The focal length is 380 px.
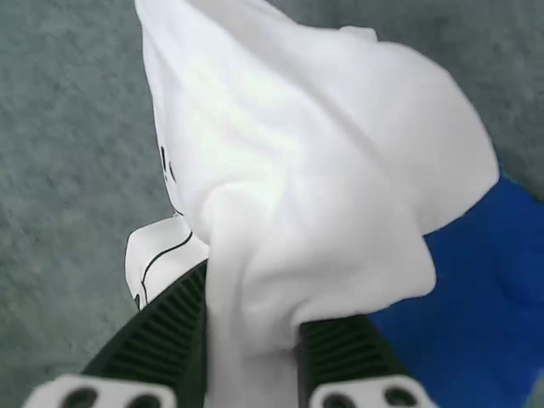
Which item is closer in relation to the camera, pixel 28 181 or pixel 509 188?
pixel 509 188

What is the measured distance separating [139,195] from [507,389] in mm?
275

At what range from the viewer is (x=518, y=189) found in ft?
0.790

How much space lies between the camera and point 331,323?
0.101 meters

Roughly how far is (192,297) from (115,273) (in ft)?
0.697

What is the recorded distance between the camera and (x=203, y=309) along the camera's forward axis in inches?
4.01

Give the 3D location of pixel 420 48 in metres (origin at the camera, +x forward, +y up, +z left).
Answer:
(0.295, 0.120, -0.107)

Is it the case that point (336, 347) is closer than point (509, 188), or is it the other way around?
point (336, 347)

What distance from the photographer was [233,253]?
0.335 ft

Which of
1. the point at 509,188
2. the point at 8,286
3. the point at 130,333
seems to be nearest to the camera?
the point at 130,333

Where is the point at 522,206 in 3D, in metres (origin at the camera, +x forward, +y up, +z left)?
(0.239, -0.001, -0.150)

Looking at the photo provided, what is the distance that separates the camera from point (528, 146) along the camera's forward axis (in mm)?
297

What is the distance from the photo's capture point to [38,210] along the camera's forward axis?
11.36 inches

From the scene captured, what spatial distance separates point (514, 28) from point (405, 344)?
25.5 cm

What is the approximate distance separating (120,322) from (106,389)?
24.1 centimetres

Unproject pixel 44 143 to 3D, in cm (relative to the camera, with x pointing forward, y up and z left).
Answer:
(29.0, 4.6, 17.8)

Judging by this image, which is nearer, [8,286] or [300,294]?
[300,294]

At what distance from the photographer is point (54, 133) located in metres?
0.290

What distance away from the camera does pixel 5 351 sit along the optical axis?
0.939 feet

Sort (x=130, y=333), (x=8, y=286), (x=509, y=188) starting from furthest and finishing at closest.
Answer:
(x=8, y=286) > (x=509, y=188) > (x=130, y=333)

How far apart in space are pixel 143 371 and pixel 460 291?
20.2cm

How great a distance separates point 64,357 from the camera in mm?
287

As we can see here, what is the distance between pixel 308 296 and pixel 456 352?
0.560 feet
